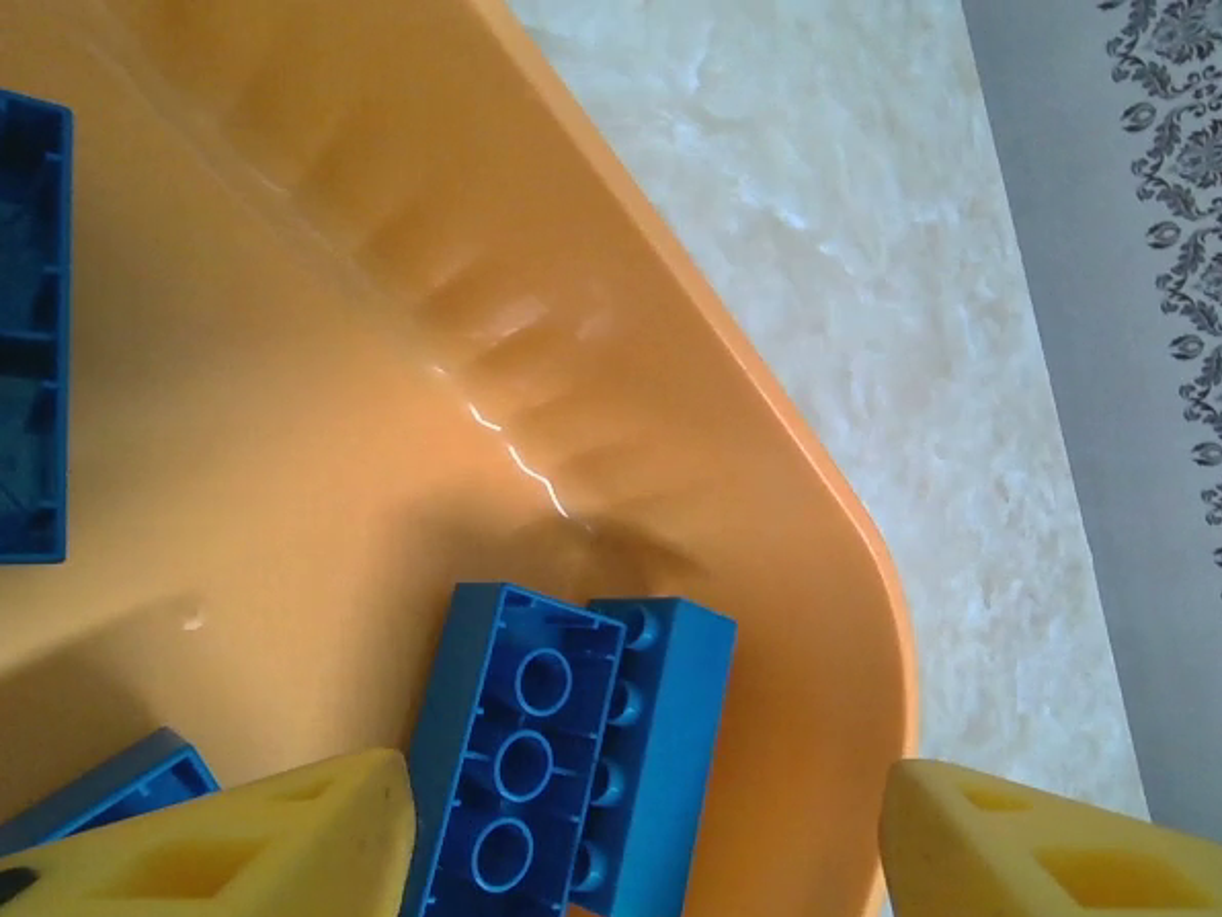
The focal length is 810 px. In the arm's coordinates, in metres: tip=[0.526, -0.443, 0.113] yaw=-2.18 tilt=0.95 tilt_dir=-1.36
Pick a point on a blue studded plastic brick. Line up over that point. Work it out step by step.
Blue studded plastic brick: at (523, 790)
Where the gripper would land: (348, 736)
Error right in the image ~ 0.027 m
Error up in the image ~ -0.011 m
Image right, in the arm's axes = (cos(yaw), sin(yaw)) = (cos(-2.18), sin(-2.18)) = (-0.572, -0.820)
Image up, in the arm's axes = (-sin(yaw), cos(yaw)) = (0.820, -0.572)
Move = error right * image right + error up * image up = 0.027 * (-0.572, -0.820) + (-0.011) * (0.820, -0.572) = (-0.024, -0.016) m
Target = tip + move = (0.526, -0.443) + (-0.024, -0.016) = (0.502, -0.459) m
Distance to move = sqrt((-0.024)**2 + (-0.016)**2) = 0.029 m
Lined up before the move (within 0.02 m)? 0.029 >= 0.02, so no
